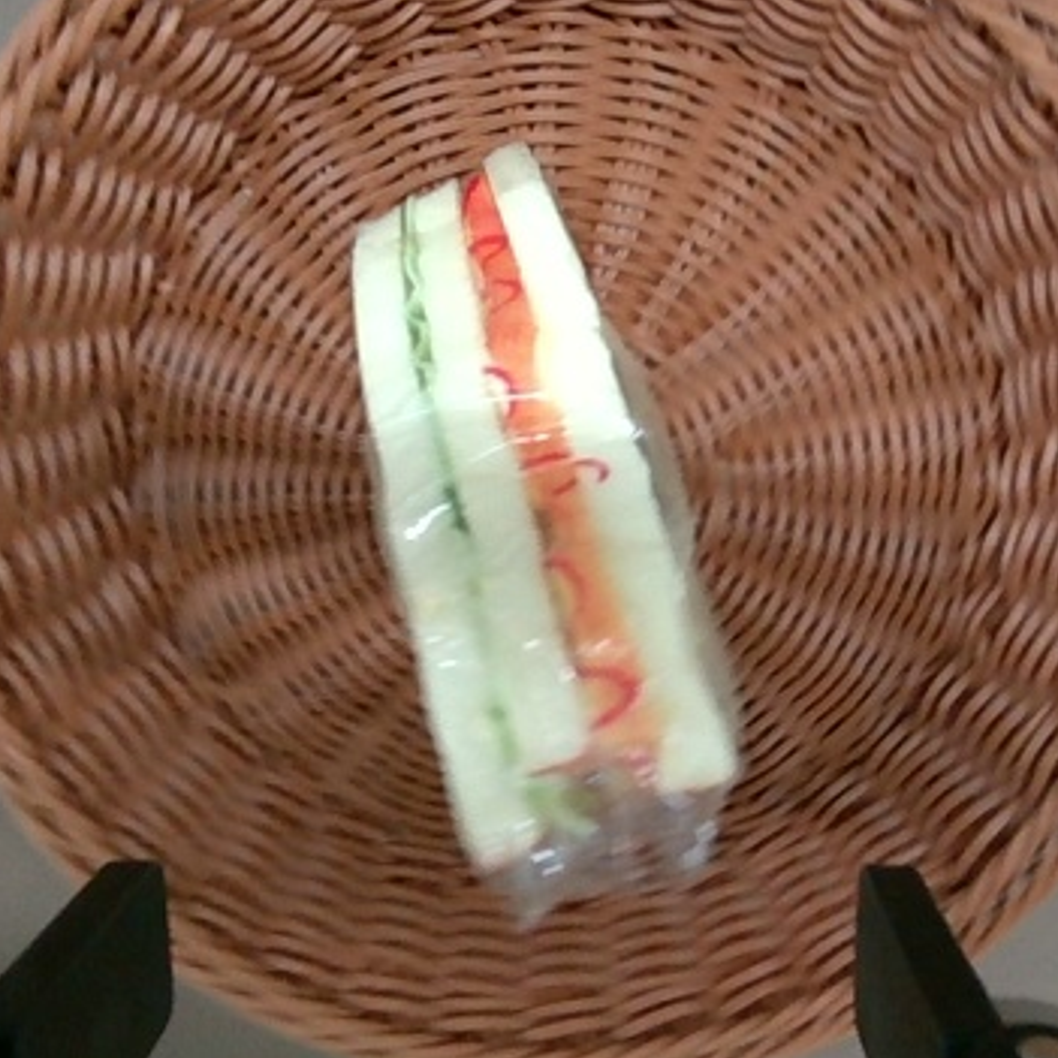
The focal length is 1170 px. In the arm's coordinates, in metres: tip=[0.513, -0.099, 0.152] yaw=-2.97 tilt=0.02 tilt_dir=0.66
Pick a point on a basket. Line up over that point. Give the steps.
Basket: pixel (929, 345)
Going straight down, the gripper lands at: (534, 807)
Gap right in the picture: about 0.091 m
Gap up in the picture: about 0.068 m
Picture right, in the arm's axes = (cos(yaw), sin(yaw)) = (cos(-2.97), sin(-2.97)) = (-0.985, -0.171)
Picture up, in the arm's axes = (-sin(yaw), cos(yaw)) = (0.171, -0.985)
Move = gap right * picture right + gap up * picture up = 0.091 * (-0.985, -0.171) + 0.068 * (0.171, -0.985) = (-0.078, -0.083) m
New position = tip + move = (0.513, -0.099) + (-0.078, -0.083) = (0.435, -0.182) m
Distance to move = sqrt((-0.078)^2 + (-0.083)^2) = 0.114 m
Lined up before the move (within 0.02 m)? 0.114 >= 0.02, so no
